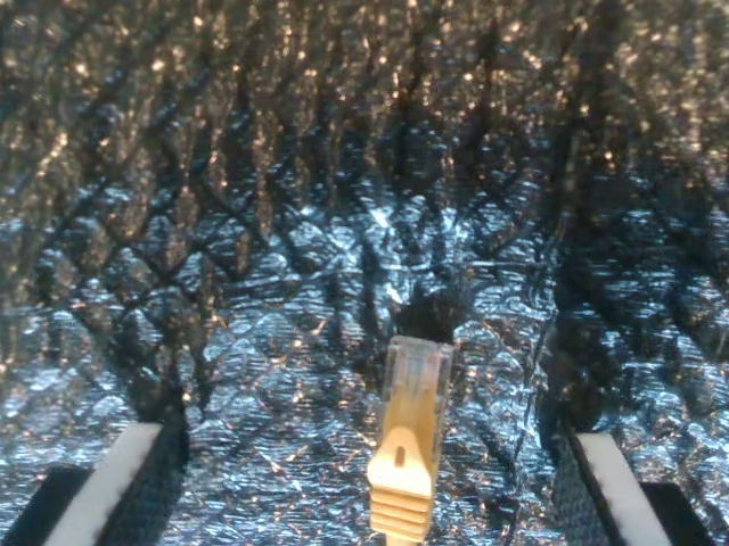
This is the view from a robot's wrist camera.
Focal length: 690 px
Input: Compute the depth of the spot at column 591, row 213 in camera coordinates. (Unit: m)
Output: 0.12 meters.
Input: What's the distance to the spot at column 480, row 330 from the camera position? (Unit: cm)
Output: 13 centimeters.
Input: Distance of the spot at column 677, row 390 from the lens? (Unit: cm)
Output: 13 centimeters.
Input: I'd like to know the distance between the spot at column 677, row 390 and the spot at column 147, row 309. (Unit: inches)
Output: 4 inches.
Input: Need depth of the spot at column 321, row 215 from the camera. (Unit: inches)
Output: 5 inches.
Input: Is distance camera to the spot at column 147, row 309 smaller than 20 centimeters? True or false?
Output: True.
